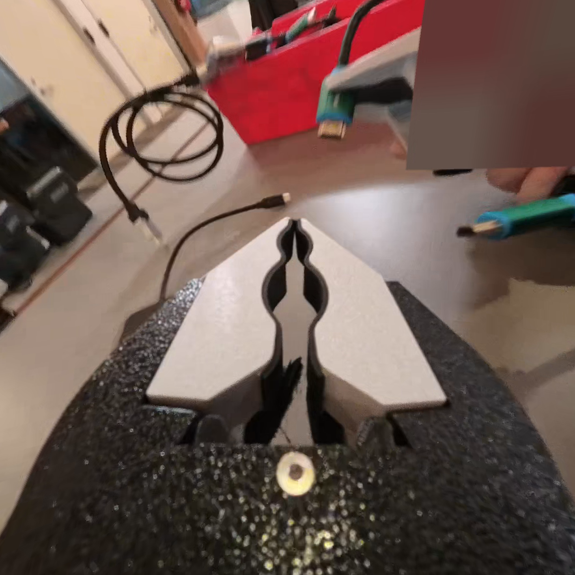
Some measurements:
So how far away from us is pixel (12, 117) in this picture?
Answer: approx. 3033 millimeters
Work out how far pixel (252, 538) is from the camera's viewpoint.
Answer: approx. 47 millimeters
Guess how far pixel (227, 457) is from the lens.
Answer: approx. 55 millimeters
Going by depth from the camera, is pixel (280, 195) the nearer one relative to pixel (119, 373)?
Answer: no
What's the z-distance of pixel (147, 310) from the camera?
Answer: approx. 301 millimeters
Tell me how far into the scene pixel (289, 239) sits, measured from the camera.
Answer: approx. 123 millimeters
